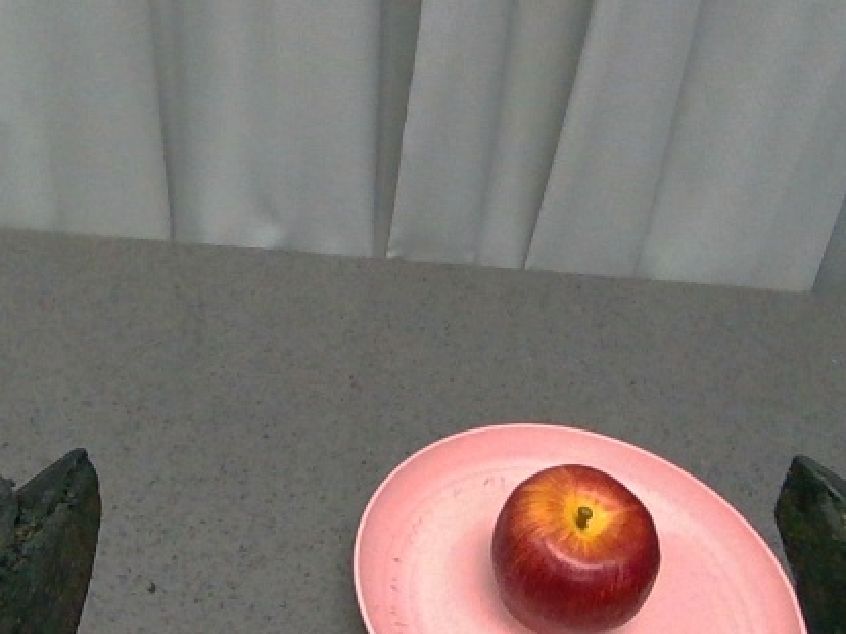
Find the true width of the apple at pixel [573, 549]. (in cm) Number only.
7.4
